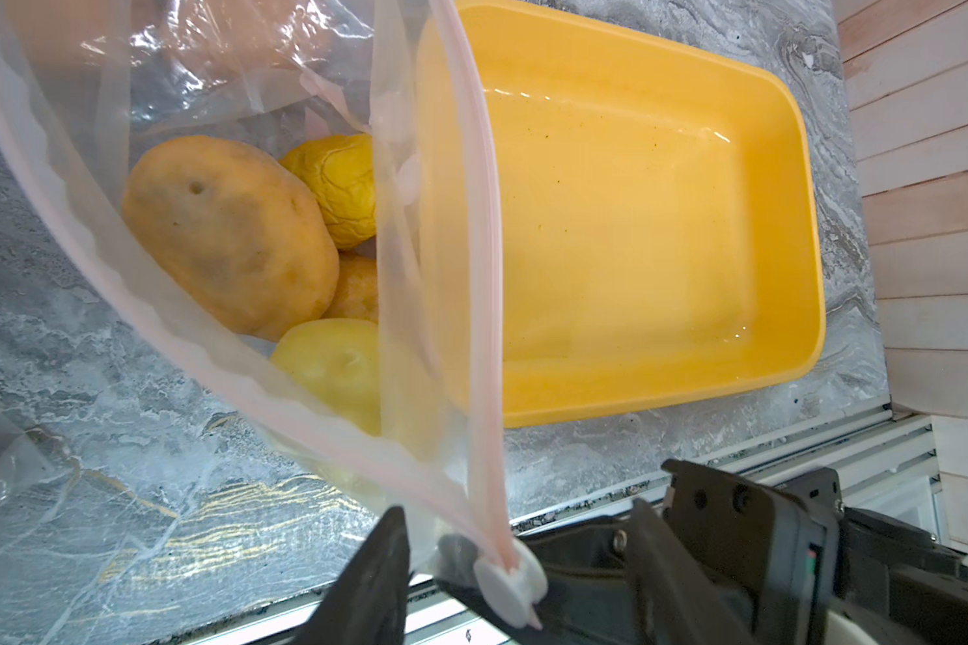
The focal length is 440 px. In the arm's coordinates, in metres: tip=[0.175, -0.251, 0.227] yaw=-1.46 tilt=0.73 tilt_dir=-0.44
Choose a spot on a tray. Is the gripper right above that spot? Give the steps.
Tray: at (648, 176)
Spot straight below the gripper: (378, 398)
Offset right in the image ≈ 0.227 m
Offset up in the image ≈ 0.172 m
Image right, in the arm's axes = (cos(yaw), sin(yaw)) = (cos(-1.46), sin(-1.46)) = (0.111, -0.994)
Image up, in the arm's axes = (-sin(yaw), cos(yaw)) = (0.994, 0.111)
Move = offset right × image right + offset up × image up = 0.227 × (0.111, -0.994) + 0.172 × (0.994, 0.111) = (0.196, -0.207) m
Goal = tip + move = (0.175, -0.251) + (0.196, -0.207) = (0.371, -0.458) m
Distance to move = √(0.196² + (-0.207)²) = 0.285 m
Lined up (within 0.02 m)? 0.285 ≥ 0.02, so no
